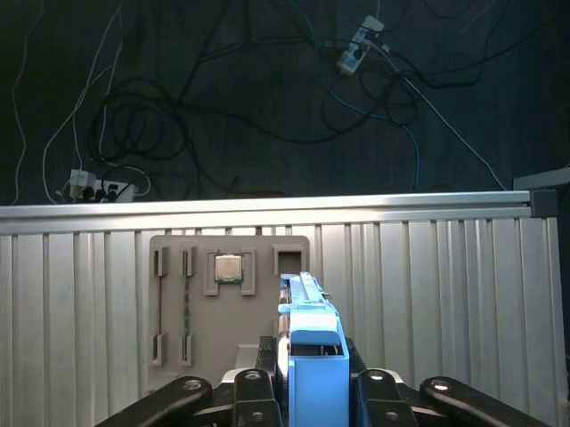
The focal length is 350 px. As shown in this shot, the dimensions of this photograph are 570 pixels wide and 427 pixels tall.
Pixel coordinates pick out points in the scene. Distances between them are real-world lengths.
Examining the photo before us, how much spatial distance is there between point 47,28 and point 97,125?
40.8 centimetres

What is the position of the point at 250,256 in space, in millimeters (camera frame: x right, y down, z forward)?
(-44, 49, 450)

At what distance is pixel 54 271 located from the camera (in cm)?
45.6

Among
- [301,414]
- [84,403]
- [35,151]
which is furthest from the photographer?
[35,151]

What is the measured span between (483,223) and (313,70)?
0.987 metres

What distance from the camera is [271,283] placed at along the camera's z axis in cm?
45.6

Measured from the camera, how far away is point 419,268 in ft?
1.549

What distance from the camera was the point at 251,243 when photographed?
457mm

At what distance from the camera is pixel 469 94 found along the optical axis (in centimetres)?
128.8

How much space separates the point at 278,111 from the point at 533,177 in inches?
37.25

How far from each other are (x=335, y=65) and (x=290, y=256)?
104.1cm

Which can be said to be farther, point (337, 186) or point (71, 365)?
point (337, 186)

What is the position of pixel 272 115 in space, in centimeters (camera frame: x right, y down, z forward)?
(-4.3, -37.3, 127.8)

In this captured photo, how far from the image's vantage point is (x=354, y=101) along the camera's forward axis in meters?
1.288

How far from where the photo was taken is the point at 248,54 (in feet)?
4.189

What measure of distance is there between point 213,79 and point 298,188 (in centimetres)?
50.1

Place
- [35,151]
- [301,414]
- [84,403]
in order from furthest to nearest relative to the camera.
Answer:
[35,151] > [84,403] > [301,414]

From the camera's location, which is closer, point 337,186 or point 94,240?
point 94,240

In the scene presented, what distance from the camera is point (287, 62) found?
4.202ft

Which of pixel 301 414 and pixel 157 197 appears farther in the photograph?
pixel 157 197

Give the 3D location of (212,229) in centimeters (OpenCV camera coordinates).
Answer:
(-9.6, 1.5, 46.7)

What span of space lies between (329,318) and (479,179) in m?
1.364

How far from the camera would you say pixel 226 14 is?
127.5cm
